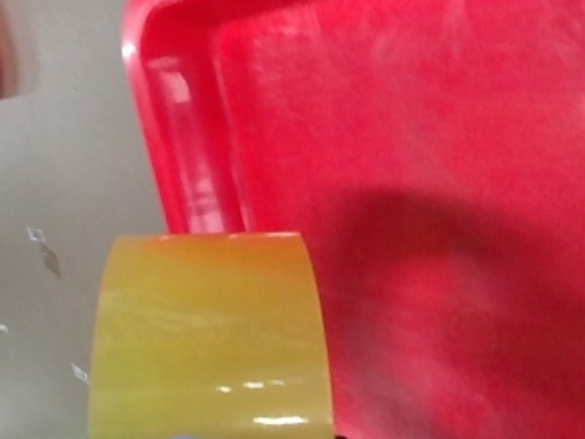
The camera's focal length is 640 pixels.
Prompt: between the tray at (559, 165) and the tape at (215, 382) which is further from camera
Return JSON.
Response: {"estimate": "tray"}

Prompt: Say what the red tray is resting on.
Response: a grey surface

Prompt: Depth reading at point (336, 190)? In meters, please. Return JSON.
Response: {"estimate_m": 0.240}

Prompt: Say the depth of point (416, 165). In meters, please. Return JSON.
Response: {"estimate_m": 0.209}

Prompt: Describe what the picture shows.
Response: A shiny, curved yellow object is in front of a red tray with raised edges, which rests on a grey surface marked with a few small pale diamond shapes.

